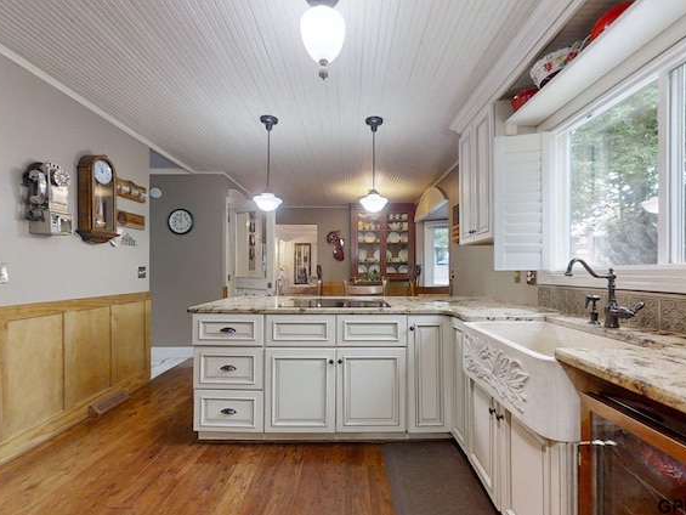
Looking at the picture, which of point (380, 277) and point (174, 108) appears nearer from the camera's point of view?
point (174, 108)

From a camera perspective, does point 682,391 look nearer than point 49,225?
Yes

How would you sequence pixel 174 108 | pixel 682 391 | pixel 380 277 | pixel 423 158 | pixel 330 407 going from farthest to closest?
pixel 380 277 > pixel 423 158 > pixel 174 108 > pixel 330 407 > pixel 682 391

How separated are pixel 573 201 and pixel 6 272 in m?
3.44

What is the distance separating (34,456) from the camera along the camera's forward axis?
2.27 m

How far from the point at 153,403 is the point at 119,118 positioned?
246 cm

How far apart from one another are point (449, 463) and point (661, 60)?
7.25 ft

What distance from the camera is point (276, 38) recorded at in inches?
77.6

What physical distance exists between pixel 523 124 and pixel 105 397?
12.5ft

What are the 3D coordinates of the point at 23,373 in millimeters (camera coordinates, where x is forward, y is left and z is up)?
(2329, 2016, -735)

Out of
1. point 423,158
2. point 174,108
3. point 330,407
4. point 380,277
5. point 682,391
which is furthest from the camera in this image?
point 380,277

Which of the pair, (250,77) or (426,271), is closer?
(250,77)

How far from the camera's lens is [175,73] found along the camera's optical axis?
2.35 m

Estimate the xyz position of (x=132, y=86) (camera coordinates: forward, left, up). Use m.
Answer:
(2.56, 1.47, 1.19)

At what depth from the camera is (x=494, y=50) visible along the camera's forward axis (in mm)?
2071

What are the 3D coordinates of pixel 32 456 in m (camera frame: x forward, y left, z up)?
(2.27, 1.92, -1.23)

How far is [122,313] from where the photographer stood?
11.0ft

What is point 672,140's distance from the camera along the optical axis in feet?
4.59

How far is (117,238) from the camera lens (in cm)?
329

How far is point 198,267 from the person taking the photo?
15.3 feet

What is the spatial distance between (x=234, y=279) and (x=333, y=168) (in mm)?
2019

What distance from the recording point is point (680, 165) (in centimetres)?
138

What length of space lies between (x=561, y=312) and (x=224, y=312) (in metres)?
2.05
